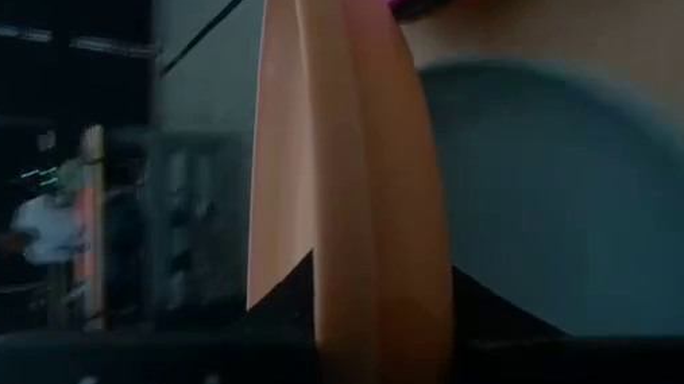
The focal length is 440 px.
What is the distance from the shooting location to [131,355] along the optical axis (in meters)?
0.04

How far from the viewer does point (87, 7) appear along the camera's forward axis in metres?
2.70

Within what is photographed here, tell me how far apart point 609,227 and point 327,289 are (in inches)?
4.06

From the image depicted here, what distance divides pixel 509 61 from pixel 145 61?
321.6 cm

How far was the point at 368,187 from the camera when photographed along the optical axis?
6.6 centimetres

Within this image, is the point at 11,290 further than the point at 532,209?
Yes

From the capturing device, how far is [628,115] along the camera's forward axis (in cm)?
11.9

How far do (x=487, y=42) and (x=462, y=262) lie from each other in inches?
3.26

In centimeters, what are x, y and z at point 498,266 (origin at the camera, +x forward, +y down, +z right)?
(15.7, 2.6, 5.5)

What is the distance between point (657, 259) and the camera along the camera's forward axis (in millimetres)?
117

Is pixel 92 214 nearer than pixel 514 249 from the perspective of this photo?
No

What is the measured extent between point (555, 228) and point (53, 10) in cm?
330.3

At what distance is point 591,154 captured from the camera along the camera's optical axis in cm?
13.0

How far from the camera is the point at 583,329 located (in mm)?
132

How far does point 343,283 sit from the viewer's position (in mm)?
61

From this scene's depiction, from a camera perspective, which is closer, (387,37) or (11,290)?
(387,37)

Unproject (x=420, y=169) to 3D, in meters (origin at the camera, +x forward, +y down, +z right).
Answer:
(0.071, -0.004, 0.013)

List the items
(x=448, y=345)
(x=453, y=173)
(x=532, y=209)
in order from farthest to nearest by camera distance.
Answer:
(x=453, y=173) > (x=532, y=209) > (x=448, y=345)

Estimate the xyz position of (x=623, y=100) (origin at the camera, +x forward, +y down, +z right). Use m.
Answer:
(0.121, -0.026, 0.078)

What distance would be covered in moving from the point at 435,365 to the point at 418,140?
35mm

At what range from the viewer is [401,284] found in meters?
0.06

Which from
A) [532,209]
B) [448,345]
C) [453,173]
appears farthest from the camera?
[453,173]

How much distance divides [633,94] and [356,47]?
0.294ft
